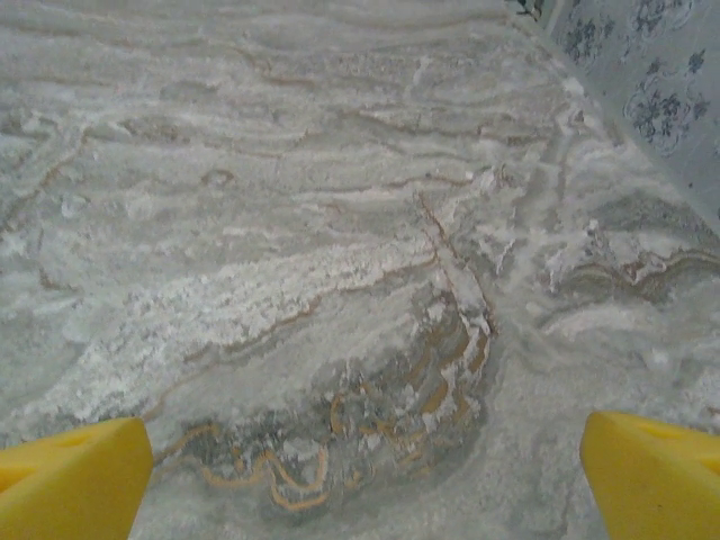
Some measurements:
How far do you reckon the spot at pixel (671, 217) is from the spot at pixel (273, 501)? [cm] Best guess: 22.1 cm.
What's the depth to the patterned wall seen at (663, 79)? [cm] Roughly 31.9 cm.
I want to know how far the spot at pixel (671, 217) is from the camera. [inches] Maybe 8.5 in.
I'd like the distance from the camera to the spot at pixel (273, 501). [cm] I'd say 12.9 cm.
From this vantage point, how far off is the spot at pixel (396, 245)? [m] 0.192 m or so.
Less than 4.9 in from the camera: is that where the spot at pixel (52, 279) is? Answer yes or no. no
